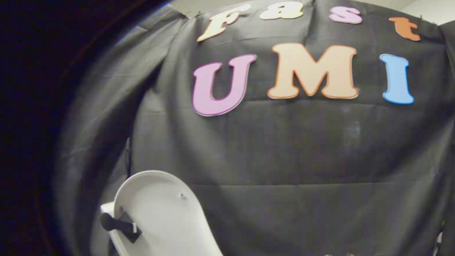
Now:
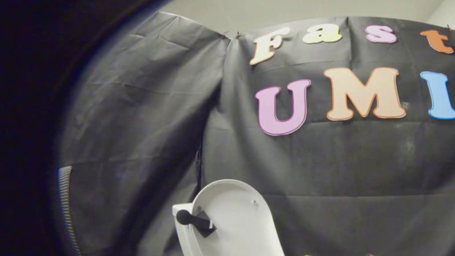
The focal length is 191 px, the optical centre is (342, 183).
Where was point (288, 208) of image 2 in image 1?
[221, 200]
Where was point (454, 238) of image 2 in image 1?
[406, 228]
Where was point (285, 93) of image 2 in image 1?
[226, 69]
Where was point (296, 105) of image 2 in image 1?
[235, 81]
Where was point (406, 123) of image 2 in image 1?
[357, 105]
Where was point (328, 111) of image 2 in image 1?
[270, 88]
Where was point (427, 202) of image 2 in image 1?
[376, 190]
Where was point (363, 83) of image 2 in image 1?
[315, 59]
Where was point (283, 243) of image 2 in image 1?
[219, 241]
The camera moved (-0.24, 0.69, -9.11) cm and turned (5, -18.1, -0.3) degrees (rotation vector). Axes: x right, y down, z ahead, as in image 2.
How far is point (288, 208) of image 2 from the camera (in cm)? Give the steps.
Match in image 1: (221, 200)
Lens distortion: too large to triangulate
Depth by eye ≈ 84.5 cm
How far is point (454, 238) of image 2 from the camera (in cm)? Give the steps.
Match in image 1: (406, 228)
Lens distortion: too large to triangulate
Depth by eye ≈ 75.9 cm
